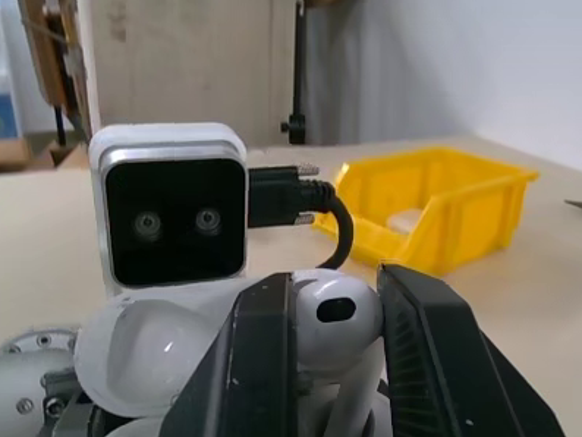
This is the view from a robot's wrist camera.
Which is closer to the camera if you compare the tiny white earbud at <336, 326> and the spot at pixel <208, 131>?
The tiny white earbud at <336, 326>.
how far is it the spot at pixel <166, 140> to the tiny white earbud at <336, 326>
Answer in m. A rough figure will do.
0.10 m.
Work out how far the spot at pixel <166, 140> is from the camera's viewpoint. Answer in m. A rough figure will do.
0.17 m.
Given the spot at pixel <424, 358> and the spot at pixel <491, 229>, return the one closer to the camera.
The spot at pixel <424, 358>.
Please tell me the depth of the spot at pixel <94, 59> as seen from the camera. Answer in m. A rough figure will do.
1.06 m.
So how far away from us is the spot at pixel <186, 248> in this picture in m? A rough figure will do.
0.18 m.
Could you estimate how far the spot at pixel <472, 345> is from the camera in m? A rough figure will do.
0.07 m.
